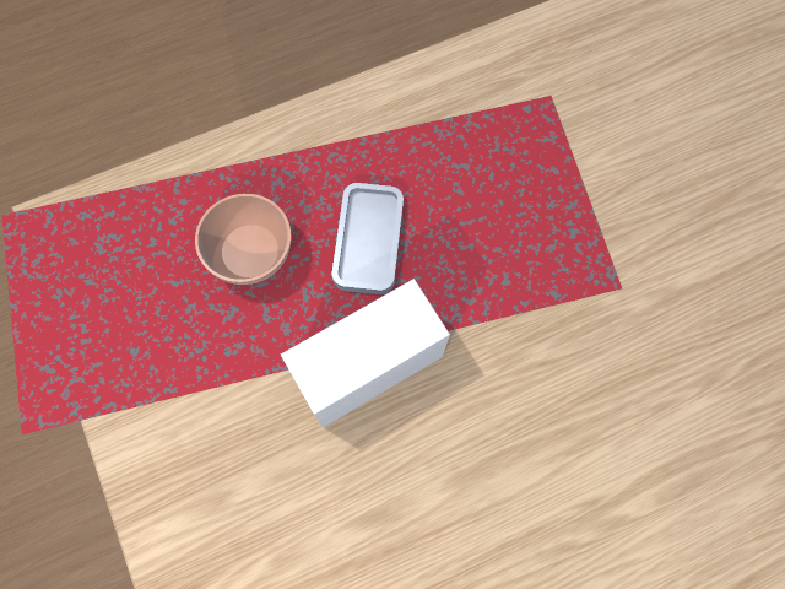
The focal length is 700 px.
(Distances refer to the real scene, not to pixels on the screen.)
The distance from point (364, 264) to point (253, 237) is 0.11 m.
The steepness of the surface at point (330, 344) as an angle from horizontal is 0 degrees.
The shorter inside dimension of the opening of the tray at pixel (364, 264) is 0.05 m.
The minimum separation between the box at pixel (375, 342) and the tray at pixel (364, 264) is 0.02 m.
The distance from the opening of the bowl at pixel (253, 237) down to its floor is 0.03 m.
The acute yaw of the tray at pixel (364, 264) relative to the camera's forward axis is 5 degrees.
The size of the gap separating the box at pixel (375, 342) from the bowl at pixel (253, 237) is 0.08 m.
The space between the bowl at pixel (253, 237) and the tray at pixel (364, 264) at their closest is 0.04 m.
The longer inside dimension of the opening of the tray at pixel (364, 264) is 0.09 m.
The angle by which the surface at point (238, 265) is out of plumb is 90 degrees.
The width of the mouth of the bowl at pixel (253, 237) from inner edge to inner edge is 0.08 m.
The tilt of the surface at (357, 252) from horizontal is 0 degrees.
